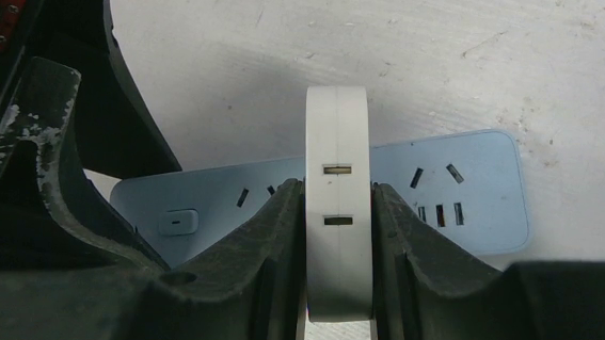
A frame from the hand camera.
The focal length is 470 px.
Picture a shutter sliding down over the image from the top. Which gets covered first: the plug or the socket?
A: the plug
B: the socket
A
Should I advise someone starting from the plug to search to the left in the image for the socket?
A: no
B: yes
A
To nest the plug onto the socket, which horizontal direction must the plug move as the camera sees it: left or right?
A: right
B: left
A
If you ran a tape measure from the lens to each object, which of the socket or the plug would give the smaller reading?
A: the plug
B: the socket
A
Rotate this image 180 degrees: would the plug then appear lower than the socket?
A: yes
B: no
A
